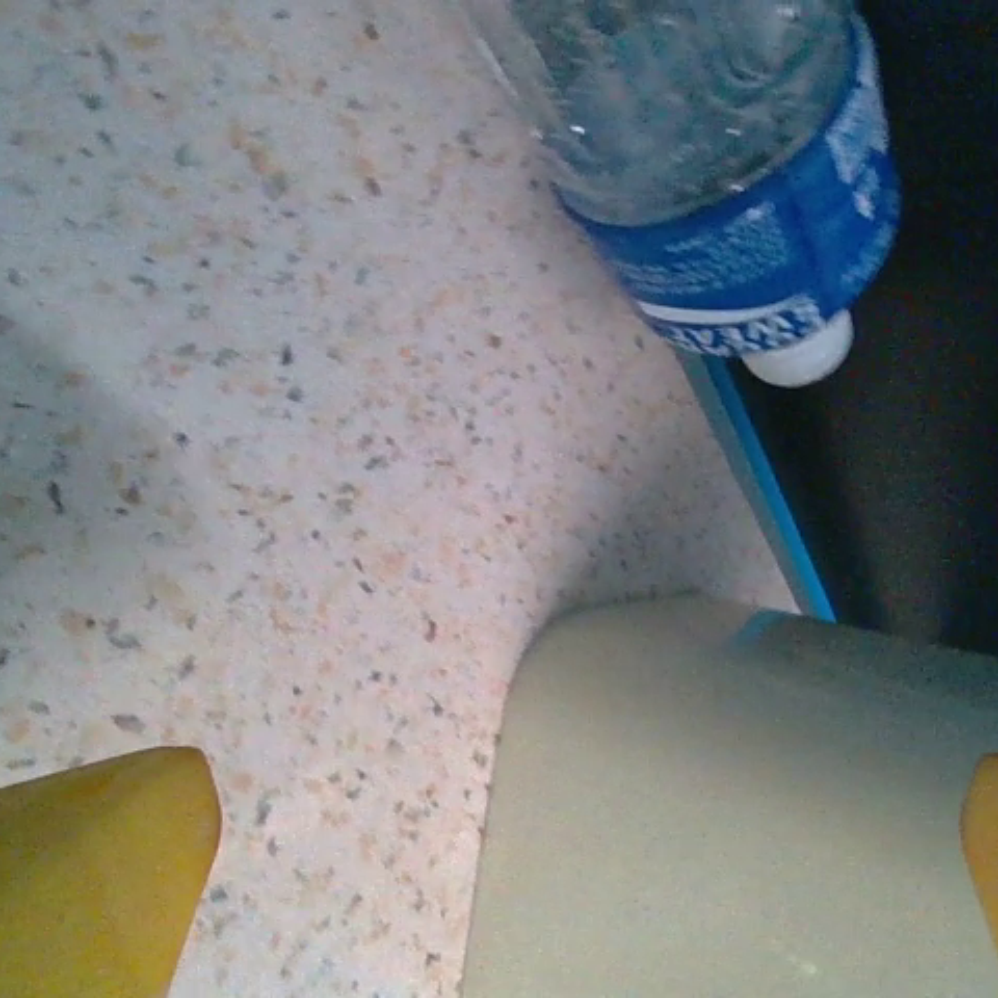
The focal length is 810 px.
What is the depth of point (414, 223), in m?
0.145
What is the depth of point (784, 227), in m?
0.144
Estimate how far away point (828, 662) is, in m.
0.179
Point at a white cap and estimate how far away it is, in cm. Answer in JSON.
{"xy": [795, 364], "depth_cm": 20.6}
